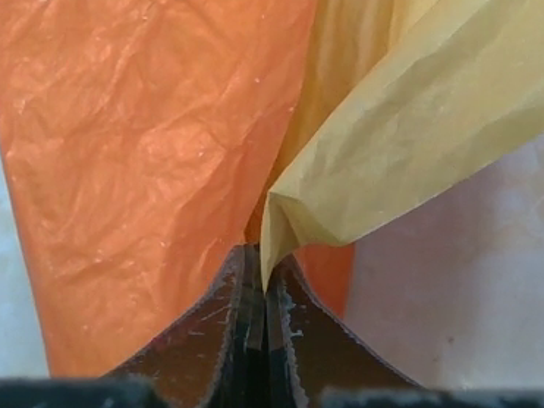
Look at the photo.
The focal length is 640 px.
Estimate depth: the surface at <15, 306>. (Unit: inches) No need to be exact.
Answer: 13 inches, roughly.
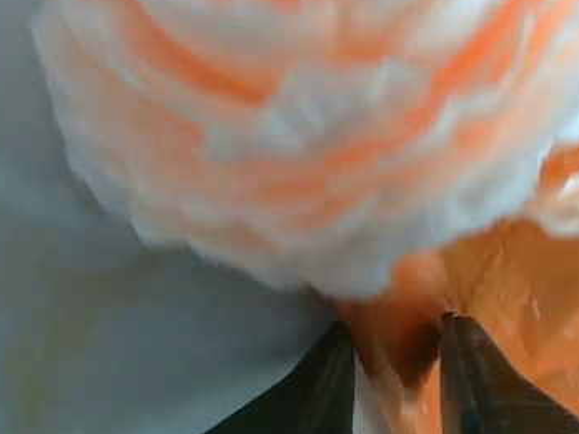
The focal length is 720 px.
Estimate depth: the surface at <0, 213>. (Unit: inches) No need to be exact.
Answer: 4 inches, roughly.
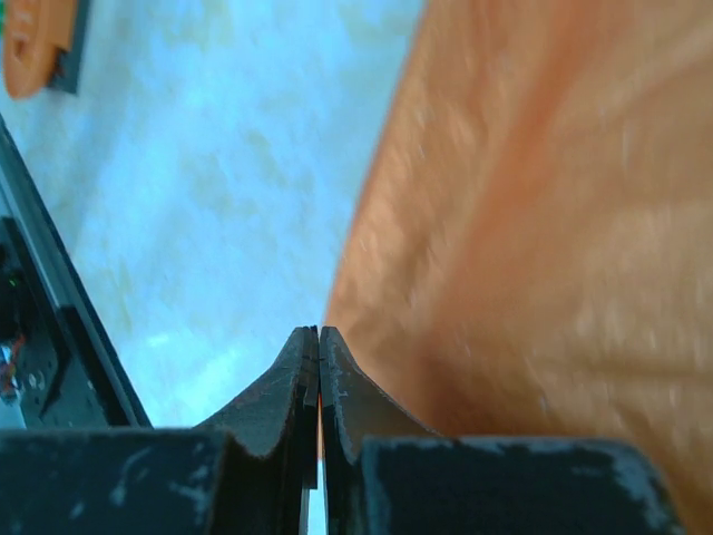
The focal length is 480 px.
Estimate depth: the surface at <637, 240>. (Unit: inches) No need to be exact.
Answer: 5 inches, roughly.
